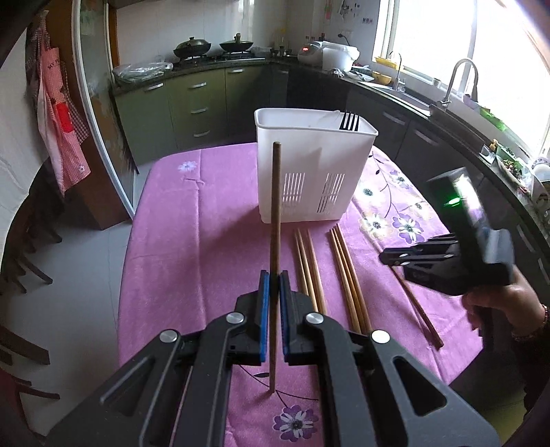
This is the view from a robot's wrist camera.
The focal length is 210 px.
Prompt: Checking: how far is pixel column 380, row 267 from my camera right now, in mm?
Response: ~281 mm

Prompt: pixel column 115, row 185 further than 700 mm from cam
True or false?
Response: true

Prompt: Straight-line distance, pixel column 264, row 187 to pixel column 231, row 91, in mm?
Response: ~1628 mm

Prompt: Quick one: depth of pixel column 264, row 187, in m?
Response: ~0.267 m

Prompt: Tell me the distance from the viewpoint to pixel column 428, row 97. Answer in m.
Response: ~0.919 m

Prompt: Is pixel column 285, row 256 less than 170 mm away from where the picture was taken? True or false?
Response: false

